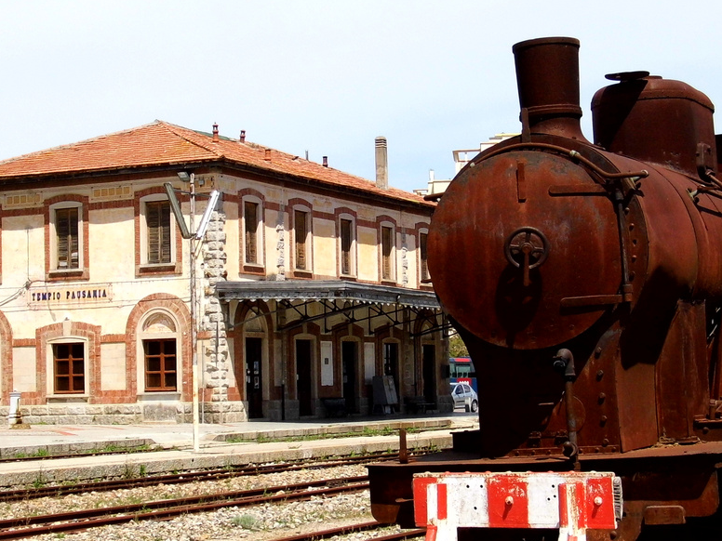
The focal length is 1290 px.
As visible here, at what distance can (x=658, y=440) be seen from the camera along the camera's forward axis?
768 centimetres

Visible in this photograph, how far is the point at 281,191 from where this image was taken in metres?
36.1

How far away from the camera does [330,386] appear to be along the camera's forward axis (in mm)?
37356

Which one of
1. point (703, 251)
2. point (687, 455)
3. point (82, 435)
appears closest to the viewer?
point (687, 455)

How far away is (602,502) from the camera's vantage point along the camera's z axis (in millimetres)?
6599

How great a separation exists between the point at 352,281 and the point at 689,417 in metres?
31.4

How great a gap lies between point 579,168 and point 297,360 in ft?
94.8

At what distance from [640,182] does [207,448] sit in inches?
724

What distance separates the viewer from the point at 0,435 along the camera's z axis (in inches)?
1164

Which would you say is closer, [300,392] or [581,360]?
[581,360]

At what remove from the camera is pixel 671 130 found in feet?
30.1

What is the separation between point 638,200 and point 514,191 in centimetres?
73

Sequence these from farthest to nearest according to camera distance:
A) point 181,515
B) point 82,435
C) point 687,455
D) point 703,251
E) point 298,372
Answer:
point 298,372 → point 82,435 → point 181,515 → point 703,251 → point 687,455

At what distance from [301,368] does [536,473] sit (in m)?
29.6

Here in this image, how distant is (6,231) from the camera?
36.6m

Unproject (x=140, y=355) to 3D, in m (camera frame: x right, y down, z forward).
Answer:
(-5.89, 2.27, 34.27)

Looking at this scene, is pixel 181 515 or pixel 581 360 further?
pixel 181 515

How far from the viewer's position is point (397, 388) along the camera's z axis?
4074cm

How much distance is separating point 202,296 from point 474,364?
25897 millimetres

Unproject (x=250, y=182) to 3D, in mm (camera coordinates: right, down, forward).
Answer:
(-2976, -2370, 34797)

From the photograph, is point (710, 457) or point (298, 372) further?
point (298, 372)

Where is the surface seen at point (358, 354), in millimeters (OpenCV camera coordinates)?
(-71, 2544, 38874)

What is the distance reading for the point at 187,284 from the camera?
3371cm
